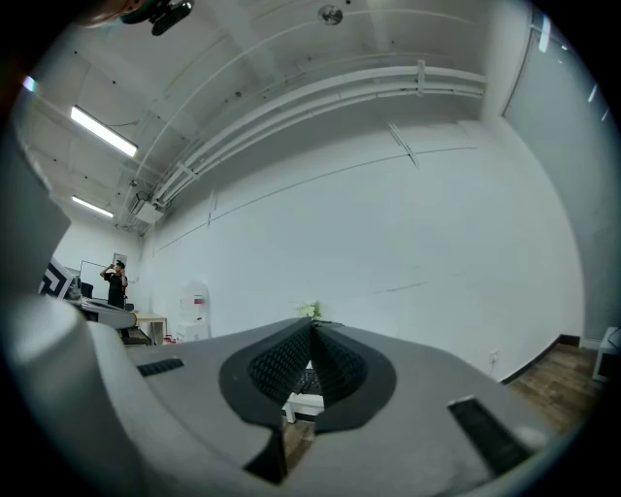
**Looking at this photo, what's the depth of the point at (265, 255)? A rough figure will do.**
1.3 m

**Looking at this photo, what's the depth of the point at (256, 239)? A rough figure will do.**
1.4 m

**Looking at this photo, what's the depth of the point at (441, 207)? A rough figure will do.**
0.9 m

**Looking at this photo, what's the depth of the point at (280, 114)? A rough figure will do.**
1.2 m

